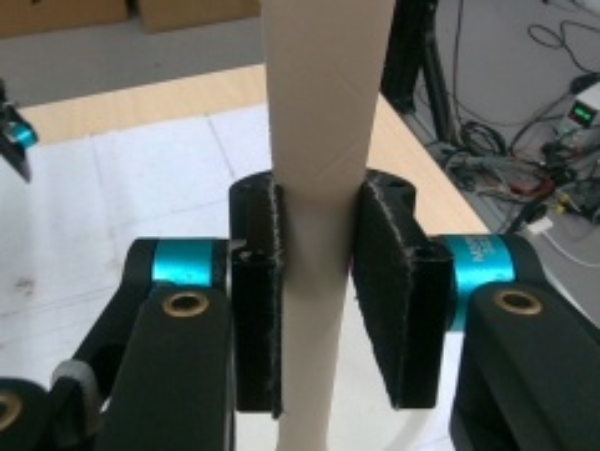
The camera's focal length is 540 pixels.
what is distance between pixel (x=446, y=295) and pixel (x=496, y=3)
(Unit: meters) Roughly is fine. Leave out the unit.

2.4

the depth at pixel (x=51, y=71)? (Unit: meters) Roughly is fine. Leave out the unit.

1.7

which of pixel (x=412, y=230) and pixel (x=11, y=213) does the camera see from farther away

pixel (x=11, y=213)

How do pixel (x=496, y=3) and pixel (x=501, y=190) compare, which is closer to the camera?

pixel (x=501, y=190)

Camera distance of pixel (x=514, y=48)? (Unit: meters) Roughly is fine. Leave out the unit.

1.9

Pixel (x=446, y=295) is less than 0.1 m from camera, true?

Yep.

